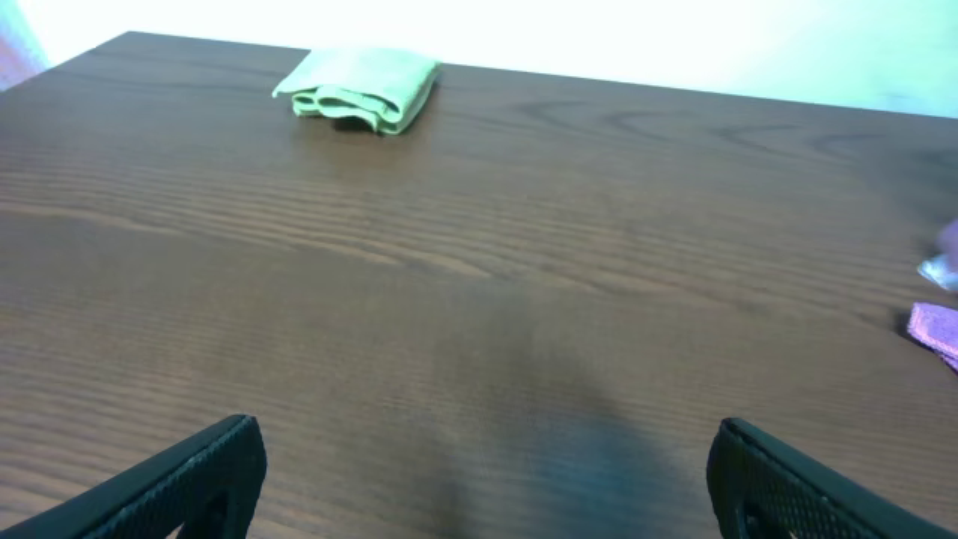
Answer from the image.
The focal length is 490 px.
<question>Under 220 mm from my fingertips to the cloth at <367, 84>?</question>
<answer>No.</answer>
